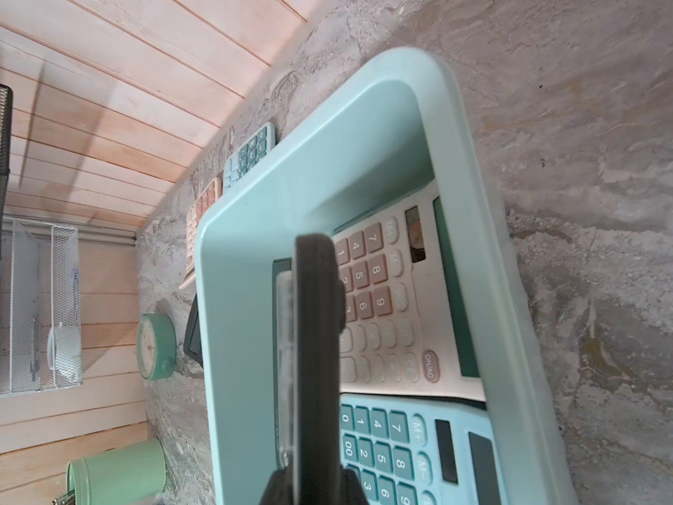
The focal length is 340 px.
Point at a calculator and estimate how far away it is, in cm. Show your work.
Pixel: (407, 353)
Opposite edges: (373, 213), (413, 395)
Size in the image = √((413 - 373)² + (395 - 213)²) = 186 px
Actual size ≈ 12.0 cm
Distance from the camera = focal length × actual size / size in the image = 340 × 12.0 / 186 = 21.9 cm
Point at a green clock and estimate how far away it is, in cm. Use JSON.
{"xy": [157, 332], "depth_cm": 65.9}
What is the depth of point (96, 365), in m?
0.795
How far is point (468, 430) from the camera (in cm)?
18.5
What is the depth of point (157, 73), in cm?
47.3
